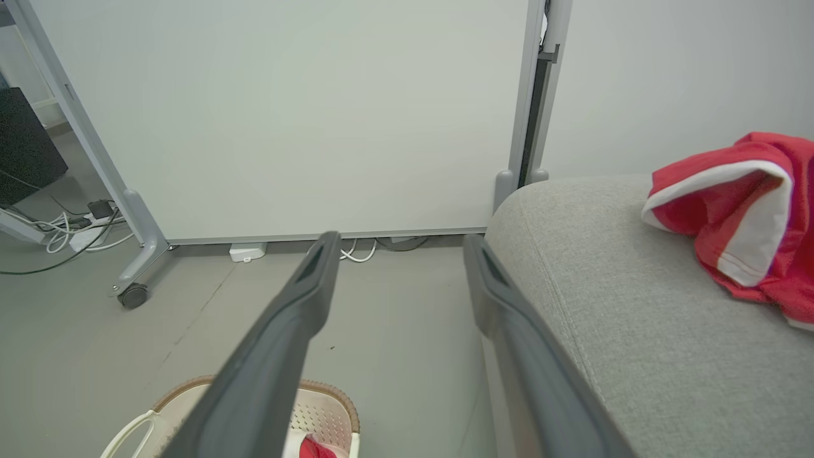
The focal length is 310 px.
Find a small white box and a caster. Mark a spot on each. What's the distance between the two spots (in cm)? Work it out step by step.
Small white box: pixel (244, 252), depth ≈ 88.6 cm
Caster: pixel (134, 296), depth ≈ 75.5 cm
Difference in the image plane ≈ 24.2 cm
Depth difference = 88.6 - 75.5 = 13.1 cm
Total distance = sqrt(difference in the image plane^2 + depth difference^2) = sqrt(24.2^2 + 13.1^2) = 27.5 cm
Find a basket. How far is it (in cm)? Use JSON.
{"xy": [323, 414], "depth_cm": 42.7}
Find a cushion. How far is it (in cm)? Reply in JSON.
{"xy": [694, 360], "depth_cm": 20.1}
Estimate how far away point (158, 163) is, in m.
0.734
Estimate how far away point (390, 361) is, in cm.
60.8
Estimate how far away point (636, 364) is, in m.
0.212
